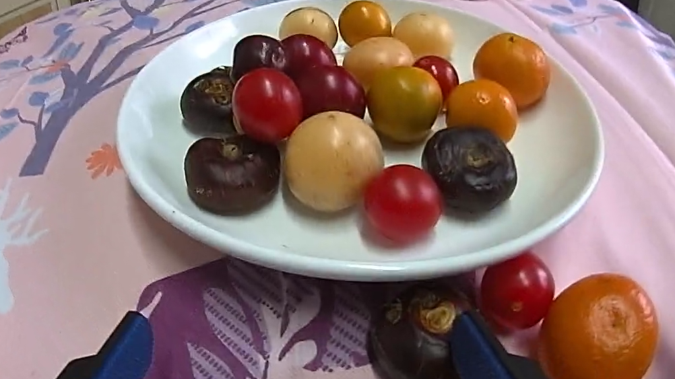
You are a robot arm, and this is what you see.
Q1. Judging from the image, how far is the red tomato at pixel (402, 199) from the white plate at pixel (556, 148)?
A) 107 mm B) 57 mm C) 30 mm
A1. A

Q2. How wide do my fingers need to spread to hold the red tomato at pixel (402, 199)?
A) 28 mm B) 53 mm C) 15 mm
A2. A

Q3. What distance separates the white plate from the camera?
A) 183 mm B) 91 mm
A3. A

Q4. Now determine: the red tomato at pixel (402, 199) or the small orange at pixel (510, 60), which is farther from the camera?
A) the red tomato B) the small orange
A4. B

